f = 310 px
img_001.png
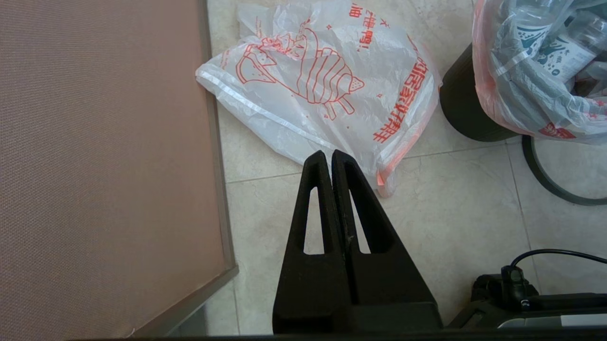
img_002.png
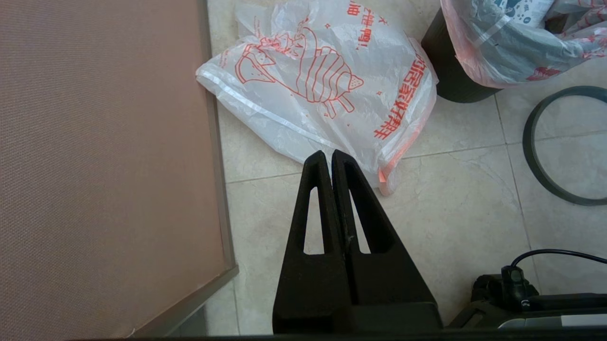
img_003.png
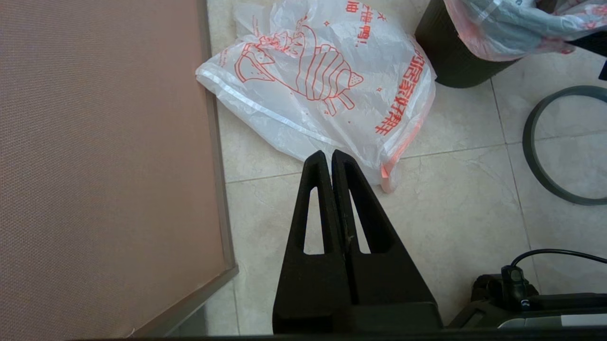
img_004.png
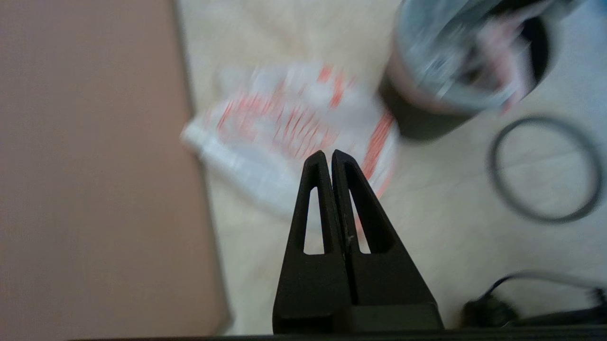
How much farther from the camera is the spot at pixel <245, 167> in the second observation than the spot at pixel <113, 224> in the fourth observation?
31.1 centimeters
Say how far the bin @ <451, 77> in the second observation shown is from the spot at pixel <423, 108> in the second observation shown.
10.6 centimeters
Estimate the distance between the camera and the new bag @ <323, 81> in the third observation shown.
61.9 centimeters
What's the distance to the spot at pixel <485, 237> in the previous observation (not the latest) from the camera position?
64.7 centimeters
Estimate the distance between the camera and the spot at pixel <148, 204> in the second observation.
37.5 centimeters
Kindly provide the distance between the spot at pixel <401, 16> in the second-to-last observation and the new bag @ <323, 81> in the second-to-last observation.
30.1 centimeters
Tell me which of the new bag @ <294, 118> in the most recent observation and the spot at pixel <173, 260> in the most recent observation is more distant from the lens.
the new bag @ <294, 118> in the most recent observation
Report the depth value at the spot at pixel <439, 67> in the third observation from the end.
60.2 centimeters
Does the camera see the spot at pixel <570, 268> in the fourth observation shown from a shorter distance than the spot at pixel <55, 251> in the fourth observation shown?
no
